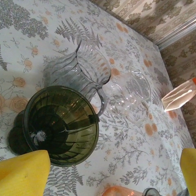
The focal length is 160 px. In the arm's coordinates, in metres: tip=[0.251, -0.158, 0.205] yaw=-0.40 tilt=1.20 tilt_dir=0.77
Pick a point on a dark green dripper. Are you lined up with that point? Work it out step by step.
Dark green dripper: at (60, 124)
Spot straight below the gripper: (13, 182)
Error right in the image ≈ 0.036 m
Error up in the image ≈ 0.082 m
Image right, in the arm's axes = (cos(yaw), sin(yaw)) = (cos(-0.40), sin(-0.40)) = (0.921, -0.389)
Image up, in the arm's axes = (-sin(yaw), cos(yaw)) = (0.389, 0.921)
Move = error right × image right + error up × image up = 0.036 × (0.921, -0.389) + 0.082 × (0.389, 0.921) = (0.065, 0.062) m
Target = tip + move = (0.251, -0.158) + (0.065, 0.062) = (0.316, -0.096) m
Distance to move = √(0.065² + 0.062²) = 0.090 m
Lined up (within 0.02 m)? 0.090 ≥ 0.02, so no
